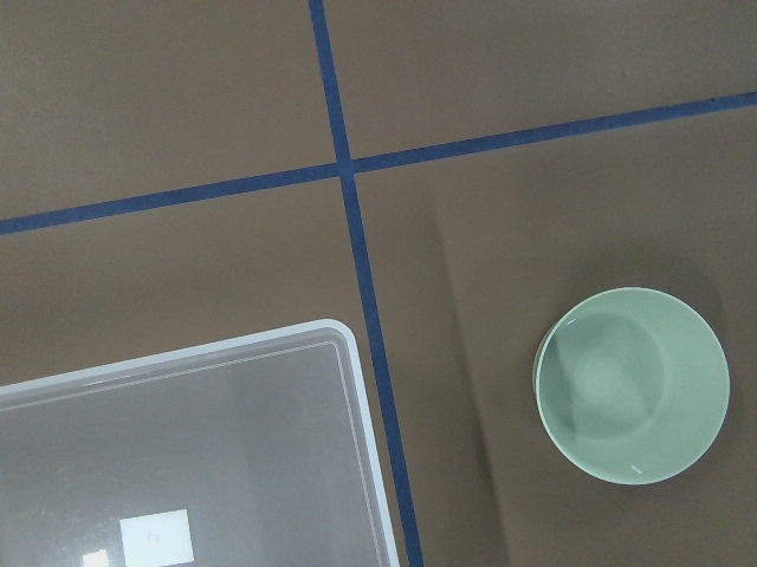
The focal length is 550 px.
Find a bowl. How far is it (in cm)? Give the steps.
Location: (631, 386)
Opposite edges: (631, 287), (631, 484)
Apparent span = 484 − 287 = 197 px
Actual span ≈ 12.4 cm
Distance from the camera = focal length × actual span / apparent span = 550 × 12.4 / 197 = 34.6 cm
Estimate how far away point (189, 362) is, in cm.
36.5
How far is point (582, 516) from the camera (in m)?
0.370
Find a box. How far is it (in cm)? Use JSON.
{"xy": [344, 341], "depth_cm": 28.5}
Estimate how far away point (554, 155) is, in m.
0.380
